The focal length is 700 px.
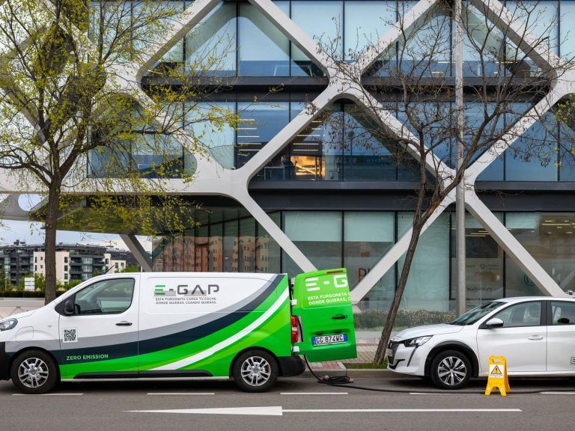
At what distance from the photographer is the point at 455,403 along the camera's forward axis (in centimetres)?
993

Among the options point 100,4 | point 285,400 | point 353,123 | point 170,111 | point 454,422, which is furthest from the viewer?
point 353,123

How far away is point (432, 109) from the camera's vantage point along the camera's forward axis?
16.0 m

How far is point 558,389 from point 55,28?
36.9 ft

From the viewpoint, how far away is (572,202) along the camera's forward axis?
21209 millimetres

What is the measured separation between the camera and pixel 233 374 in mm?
10956

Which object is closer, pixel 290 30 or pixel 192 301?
pixel 192 301

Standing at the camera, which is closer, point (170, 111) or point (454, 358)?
point (454, 358)

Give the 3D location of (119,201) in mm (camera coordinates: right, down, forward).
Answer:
(-3945, -325, 16686)

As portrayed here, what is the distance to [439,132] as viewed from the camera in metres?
14.7

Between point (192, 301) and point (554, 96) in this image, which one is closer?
point (192, 301)

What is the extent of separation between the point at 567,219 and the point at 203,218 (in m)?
12.2

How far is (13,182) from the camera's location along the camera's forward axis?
2131 cm

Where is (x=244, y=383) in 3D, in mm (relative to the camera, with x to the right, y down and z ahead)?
(-665, 2601, 10926)

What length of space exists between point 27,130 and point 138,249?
46.7 feet

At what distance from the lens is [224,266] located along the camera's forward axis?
79.2ft

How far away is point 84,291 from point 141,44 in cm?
915

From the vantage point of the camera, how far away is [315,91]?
70.9 ft

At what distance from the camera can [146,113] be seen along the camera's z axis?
568 inches

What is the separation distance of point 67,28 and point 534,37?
13.2m

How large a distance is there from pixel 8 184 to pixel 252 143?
7389 millimetres

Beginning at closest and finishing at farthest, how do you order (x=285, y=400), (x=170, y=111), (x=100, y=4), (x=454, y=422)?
(x=454, y=422)
(x=285, y=400)
(x=100, y=4)
(x=170, y=111)

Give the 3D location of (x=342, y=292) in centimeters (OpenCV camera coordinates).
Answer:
(86, 120, 1100)
